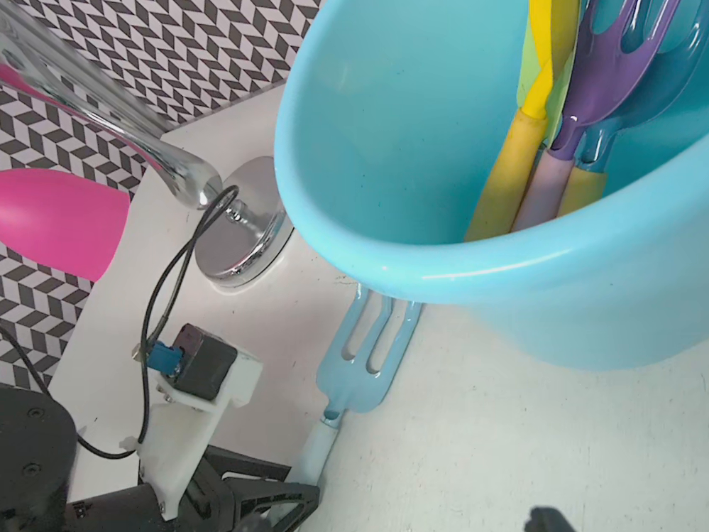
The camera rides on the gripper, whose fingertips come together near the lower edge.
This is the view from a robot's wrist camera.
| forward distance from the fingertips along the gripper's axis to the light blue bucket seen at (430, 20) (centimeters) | 23 |
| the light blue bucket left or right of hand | right |
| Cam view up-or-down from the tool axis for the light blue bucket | up |
